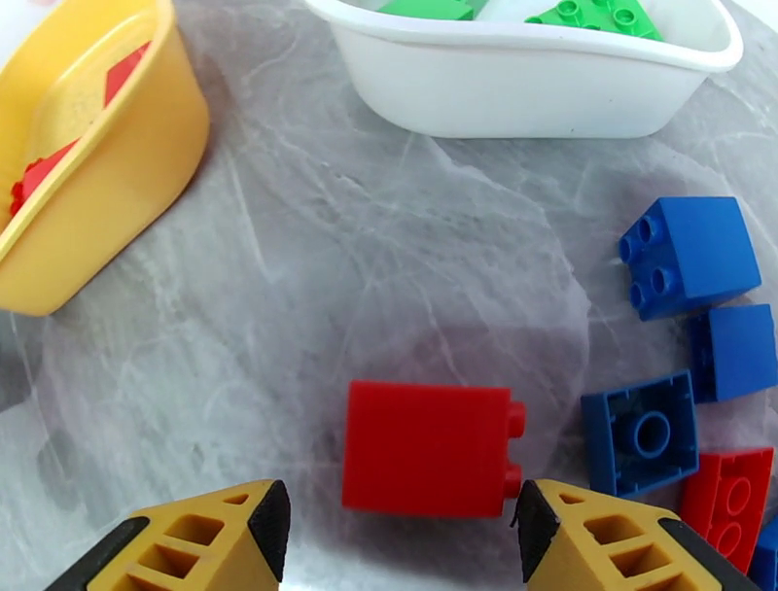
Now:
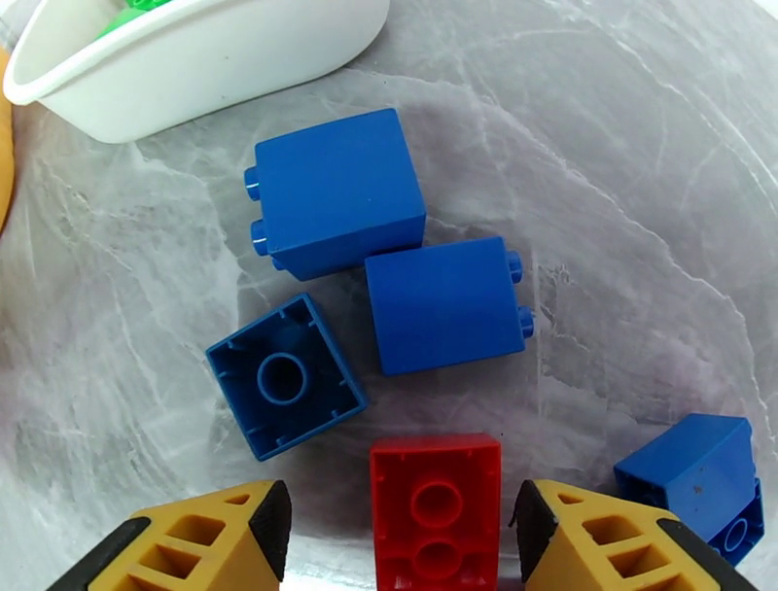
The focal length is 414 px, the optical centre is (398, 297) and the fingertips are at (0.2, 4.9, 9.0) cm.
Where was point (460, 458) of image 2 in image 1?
[755, 460]
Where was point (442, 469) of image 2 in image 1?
[746, 469]
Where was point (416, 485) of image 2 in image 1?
[732, 482]
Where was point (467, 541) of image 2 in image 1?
[745, 524]
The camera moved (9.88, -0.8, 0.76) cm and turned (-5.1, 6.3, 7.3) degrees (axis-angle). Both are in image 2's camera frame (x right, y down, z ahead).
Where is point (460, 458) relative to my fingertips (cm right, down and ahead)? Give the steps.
In image 1: (755, 460)
Lens distortion: too large to triangulate
Depth ~ 9.3 cm
Right of the camera ~ 1.5 cm
Down from the camera ~ 3.9 cm
Offset = (right, down, depth) - fingertips = (1.5, 3.9, 9.3) - (0.2, 4.9, 9.0) = (1.3, -1.0, 0.3) cm
Would the fingertips close on that exact spot? maybe
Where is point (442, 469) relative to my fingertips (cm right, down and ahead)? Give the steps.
In image 1: (746, 469)
Lens distortion: too large to triangulate
Depth ~ 9.3 cm
Right of the camera ~ 1.0 cm
Down from the camera ~ 4.2 cm
Offset = (right, down, depth) - fingertips = (1.0, 4.2, 9.3) - (0.2, 4.9, 9.0) = (0.8, -0.7, 0.3) cm
Would the fingertips close on that exact spot? maybe
